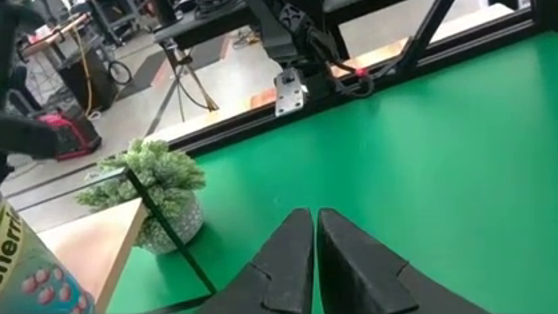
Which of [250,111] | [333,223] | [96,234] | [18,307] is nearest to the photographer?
[333,223]

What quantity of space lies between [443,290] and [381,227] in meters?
0.41

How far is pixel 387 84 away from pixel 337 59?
94 millimetres

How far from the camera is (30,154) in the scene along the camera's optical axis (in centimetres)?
31.7

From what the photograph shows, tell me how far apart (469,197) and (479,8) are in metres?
0.49

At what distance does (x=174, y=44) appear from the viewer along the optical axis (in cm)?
117.9

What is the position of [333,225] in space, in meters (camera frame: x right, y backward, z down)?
(0.012, -0.094, 0.015)

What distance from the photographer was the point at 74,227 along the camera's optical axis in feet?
1.32

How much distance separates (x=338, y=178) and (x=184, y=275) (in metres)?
0.23

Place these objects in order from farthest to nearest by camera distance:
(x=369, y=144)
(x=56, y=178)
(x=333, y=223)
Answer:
(x=56, y=178) > (x=369, y=144) > (x=333, y=223)

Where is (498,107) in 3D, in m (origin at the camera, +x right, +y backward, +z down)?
(0.283, -0.555, -0.064)

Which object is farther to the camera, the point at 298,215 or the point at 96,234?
the point at 96,234

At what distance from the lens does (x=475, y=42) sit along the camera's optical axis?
689 mm

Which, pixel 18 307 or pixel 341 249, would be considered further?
pixel 18 307

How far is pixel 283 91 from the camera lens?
80.0 centimetres

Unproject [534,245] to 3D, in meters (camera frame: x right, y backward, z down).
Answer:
(0.223, -0.377, 0.077)

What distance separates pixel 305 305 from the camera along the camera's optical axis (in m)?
0.06

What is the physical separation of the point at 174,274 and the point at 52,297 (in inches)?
10.95

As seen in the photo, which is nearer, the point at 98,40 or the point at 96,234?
the point at 96,234

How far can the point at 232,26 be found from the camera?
111.4 centimetres

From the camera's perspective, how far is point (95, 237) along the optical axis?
37.4 centimetres

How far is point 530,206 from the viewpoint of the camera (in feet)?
1.35

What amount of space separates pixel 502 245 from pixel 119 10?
6.05 m
